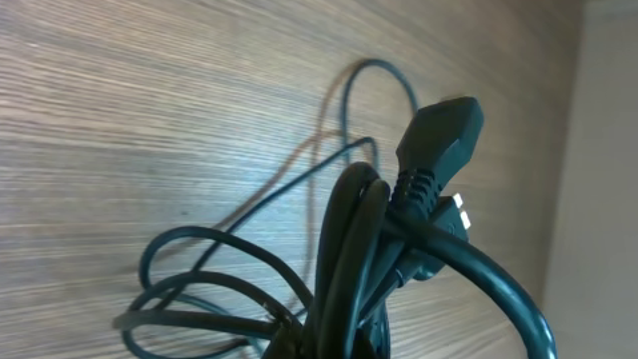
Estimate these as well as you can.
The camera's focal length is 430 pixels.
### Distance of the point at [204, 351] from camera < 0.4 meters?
Yes.

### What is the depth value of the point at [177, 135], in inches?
11.4 inches.

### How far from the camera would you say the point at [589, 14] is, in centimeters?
84.5 centimeters.

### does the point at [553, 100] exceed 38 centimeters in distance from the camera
Yes.

